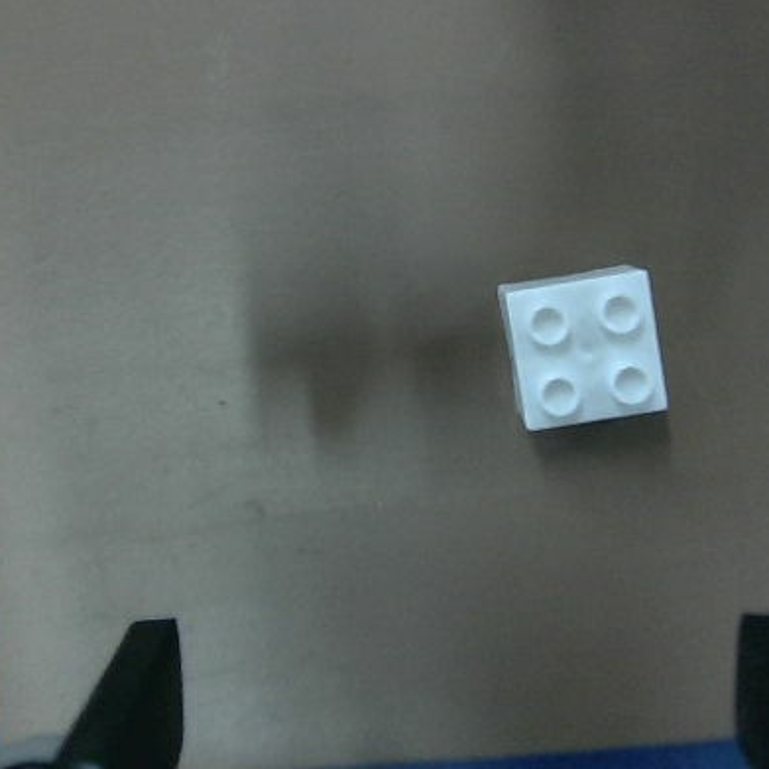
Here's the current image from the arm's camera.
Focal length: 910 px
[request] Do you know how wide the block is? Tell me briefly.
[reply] Close to 31 mm.
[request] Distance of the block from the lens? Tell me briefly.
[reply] Depth: 198 mm.
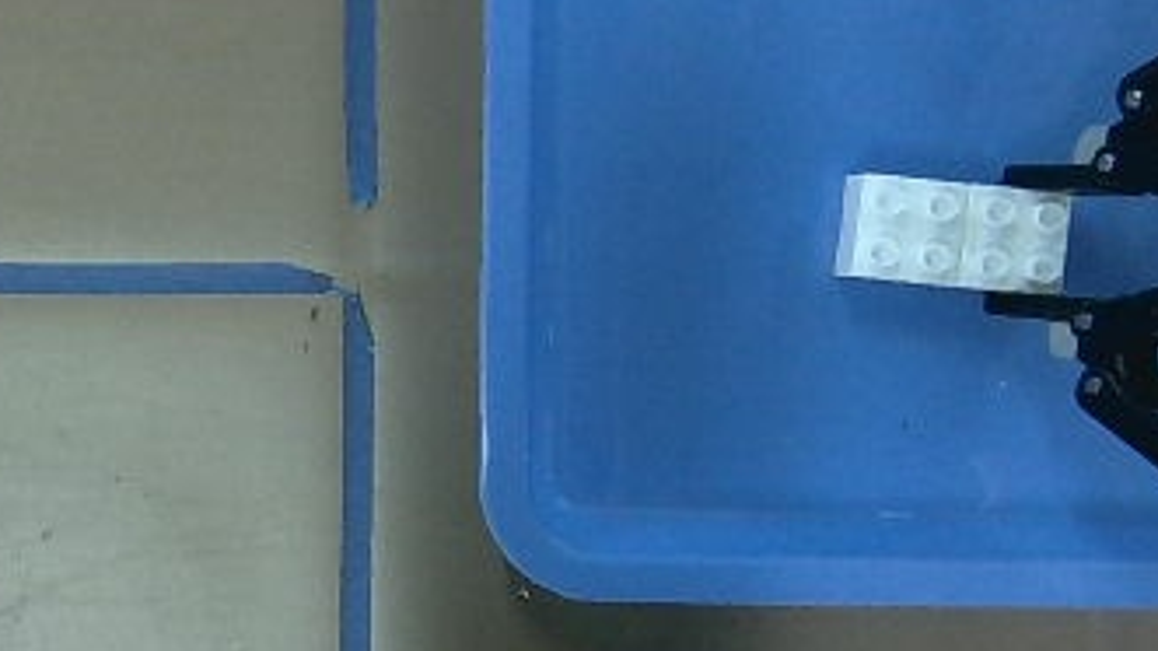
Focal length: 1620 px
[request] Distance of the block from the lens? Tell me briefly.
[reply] Depth: 501 mm.
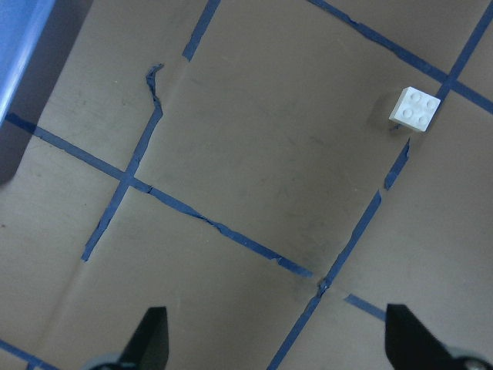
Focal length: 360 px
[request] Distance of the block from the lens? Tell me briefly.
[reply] Depth: 331 mm.
